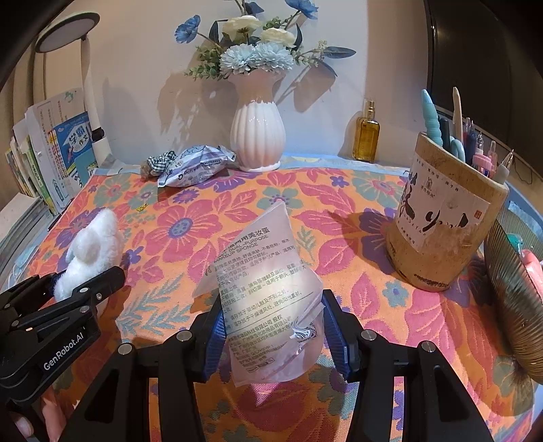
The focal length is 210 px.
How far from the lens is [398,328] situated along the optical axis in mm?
132

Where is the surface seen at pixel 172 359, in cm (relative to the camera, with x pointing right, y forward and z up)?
(-3.7, 6.1, -4.3)

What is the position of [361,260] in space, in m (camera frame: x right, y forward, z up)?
(0.083, 0.186, -0.018)

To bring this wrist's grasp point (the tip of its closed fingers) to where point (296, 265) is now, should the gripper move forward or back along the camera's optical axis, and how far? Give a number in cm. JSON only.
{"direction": "back", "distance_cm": 2.4}

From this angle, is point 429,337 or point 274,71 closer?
point 429,337

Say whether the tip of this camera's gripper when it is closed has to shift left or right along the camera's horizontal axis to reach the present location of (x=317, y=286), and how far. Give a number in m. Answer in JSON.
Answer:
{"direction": "right", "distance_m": 0.021}

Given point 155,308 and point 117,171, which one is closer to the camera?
point 155,308

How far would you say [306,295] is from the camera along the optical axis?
10.0 centimetres

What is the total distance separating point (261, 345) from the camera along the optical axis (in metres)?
0.093

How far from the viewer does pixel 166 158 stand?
0.317 m

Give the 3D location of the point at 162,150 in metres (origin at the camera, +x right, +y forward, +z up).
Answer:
(-0.271, 0.422, 0.221)

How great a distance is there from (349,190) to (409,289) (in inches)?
6.65

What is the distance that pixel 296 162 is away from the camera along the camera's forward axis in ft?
1.185

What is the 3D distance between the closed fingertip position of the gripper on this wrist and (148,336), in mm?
108

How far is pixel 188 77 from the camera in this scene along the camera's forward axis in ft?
1.013

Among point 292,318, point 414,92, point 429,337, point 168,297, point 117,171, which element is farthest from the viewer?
point 117,171

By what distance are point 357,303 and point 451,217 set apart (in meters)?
0.101

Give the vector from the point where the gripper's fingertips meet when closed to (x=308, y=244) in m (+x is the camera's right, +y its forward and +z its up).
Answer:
(0.033, 0.076, 0.033)

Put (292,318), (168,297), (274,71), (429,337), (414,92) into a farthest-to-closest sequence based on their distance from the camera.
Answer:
1. (414,92)
2. (274,71)
3. (168,297)
4. (429,337)
5. (292,318)

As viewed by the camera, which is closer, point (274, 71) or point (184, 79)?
point (274, 71)

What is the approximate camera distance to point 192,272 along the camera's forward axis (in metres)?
0.181

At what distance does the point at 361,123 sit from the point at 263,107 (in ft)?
0.678

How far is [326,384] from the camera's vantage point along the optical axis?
109mm

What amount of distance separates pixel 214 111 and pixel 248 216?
289 mm

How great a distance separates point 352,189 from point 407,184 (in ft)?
0.433

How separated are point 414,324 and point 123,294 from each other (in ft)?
0.854

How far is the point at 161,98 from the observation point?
337mm
